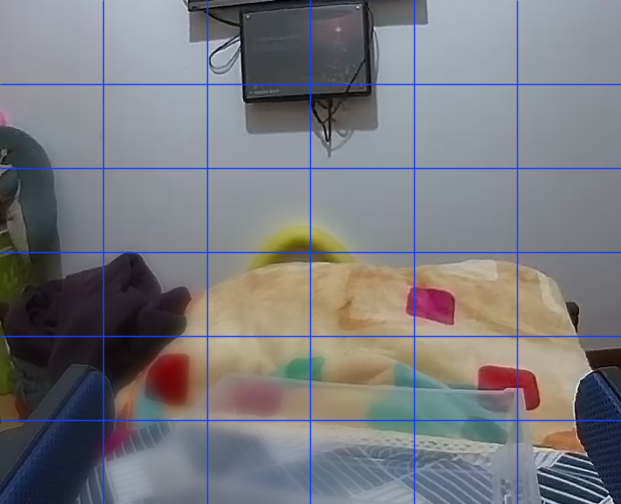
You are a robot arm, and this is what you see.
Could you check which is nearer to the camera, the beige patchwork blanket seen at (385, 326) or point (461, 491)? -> point (461, 491)
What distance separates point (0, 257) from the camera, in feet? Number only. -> 5.4
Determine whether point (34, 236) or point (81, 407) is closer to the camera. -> point (81, 407)
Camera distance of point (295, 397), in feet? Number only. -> 1.6
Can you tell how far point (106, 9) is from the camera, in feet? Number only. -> 5.6
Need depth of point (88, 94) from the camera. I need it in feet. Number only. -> 5.8
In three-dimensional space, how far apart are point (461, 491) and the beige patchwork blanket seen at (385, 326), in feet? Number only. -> 1.5
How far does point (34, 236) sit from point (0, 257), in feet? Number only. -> 0.5
